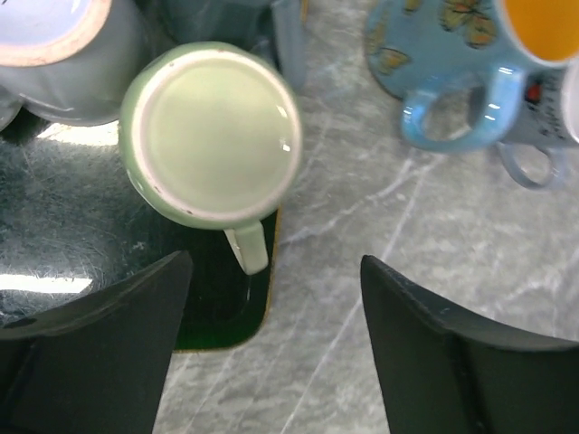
Determine whether the gripper is lined up with the pale green mug near [213, 136] to a tolerance of 2.3 centimeters.

No.

Determine whether the gripper is lined up with the grey upside-down mug near [54, 54] to a tolerance of 5.1 centimeters.

No.

Checking alignment with the dark tray near [217, 321]: does the arm go left or right?

I'd say left.

Forward gap along the gripper's axis between gripper tips and the pale green mug near [213, 136]?

Roughly 4.1 centimeters ahead of the tips.

distance camera the dark tray near [217, 321]

That's 25.4 centimeters.

How far forward is the grey upside-down mug near [54, 54], measured from the fingertips along where the gripper points?

Roughly 3.7 centimeters ahead of the tips.

